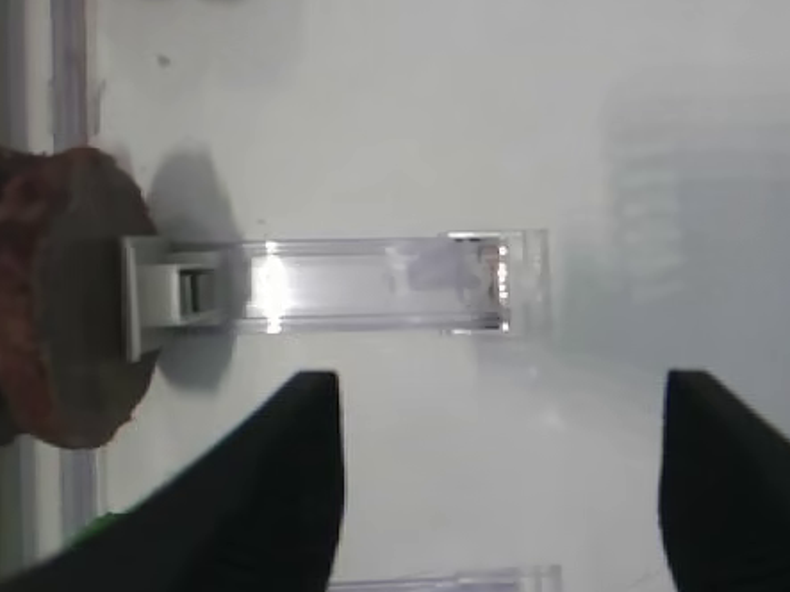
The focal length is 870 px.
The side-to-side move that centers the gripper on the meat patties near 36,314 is 12.1cm left.
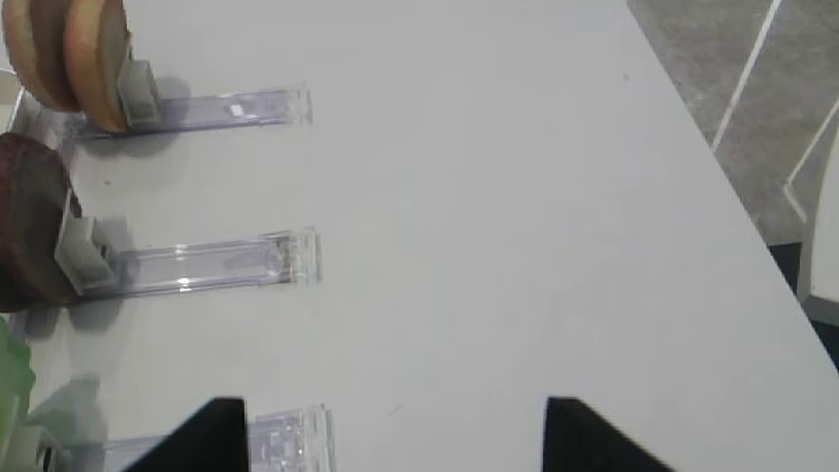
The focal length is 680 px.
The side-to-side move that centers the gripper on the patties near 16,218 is 18.2cm left.
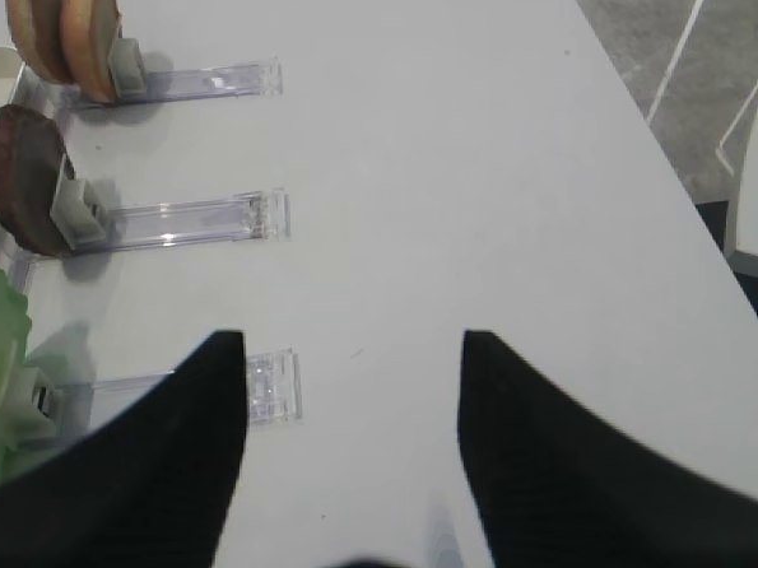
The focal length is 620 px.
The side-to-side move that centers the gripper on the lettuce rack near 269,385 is 4.5cm left.
